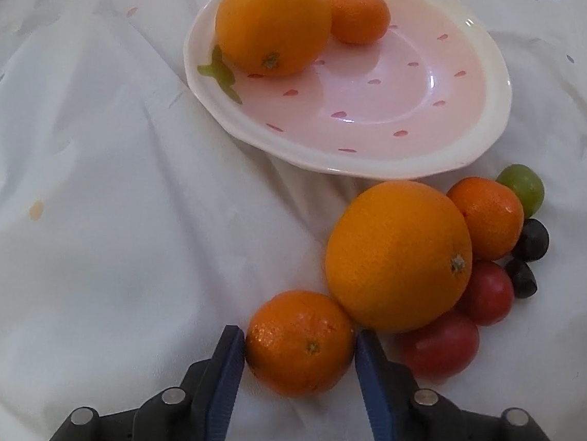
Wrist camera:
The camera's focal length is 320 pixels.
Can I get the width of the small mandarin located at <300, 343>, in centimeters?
4.0 cm

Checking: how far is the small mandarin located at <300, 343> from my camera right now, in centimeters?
10.8 cm

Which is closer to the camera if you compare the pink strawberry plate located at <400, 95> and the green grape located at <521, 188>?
The green grape

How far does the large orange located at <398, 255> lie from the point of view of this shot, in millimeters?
103 mm

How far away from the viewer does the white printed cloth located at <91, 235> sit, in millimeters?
127 mm

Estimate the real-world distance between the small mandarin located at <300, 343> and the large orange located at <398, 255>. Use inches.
1.8 in

